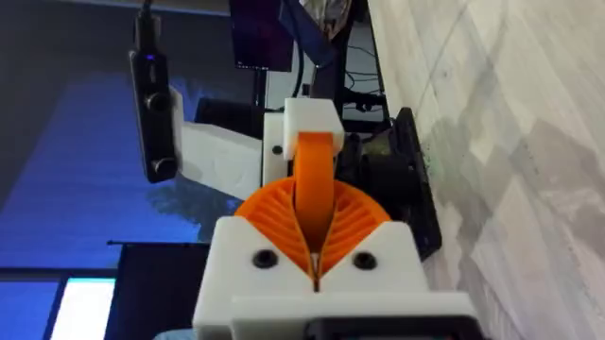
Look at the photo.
The spot at (49,34) sits two hundred ninety-three centimetres from the camera.
The spot at (225,109) sits thirty-three centimetres from the camera.
The spot at (246,39) sits one hundred ninety-eight centimetres from the camera.
The spot at (8,230) sits two hundred twenty-six centimetres from the camera.
The spot at (131,189) sits two hundred forty-eight centimetres from the camera.
